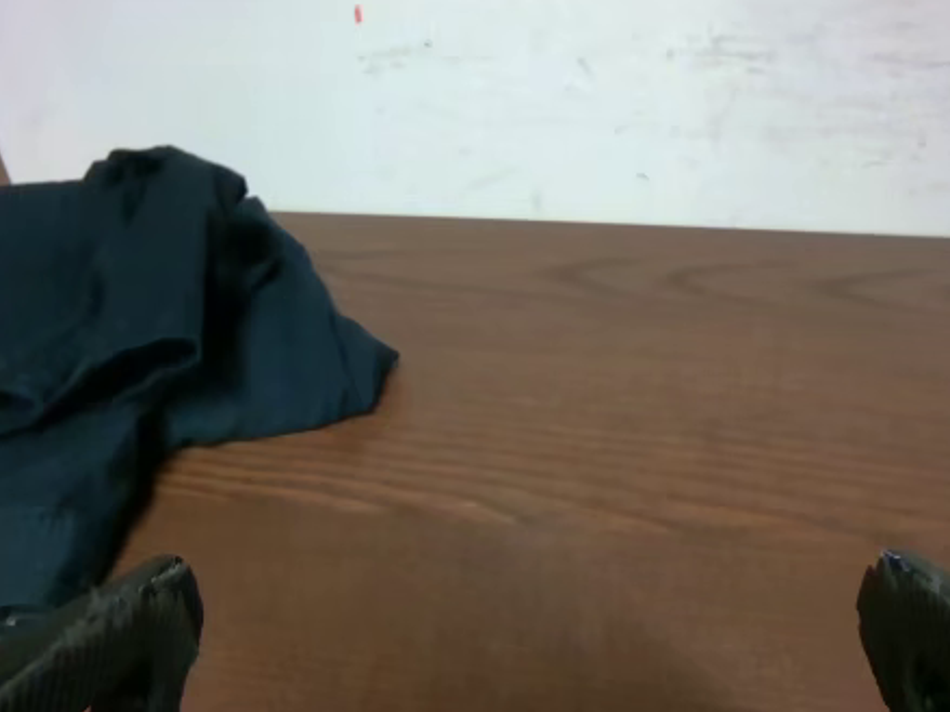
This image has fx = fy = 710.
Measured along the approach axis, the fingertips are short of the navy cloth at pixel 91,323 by 226 millimeters.
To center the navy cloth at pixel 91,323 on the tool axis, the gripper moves 207 millimeters left and 63 millimeters down.
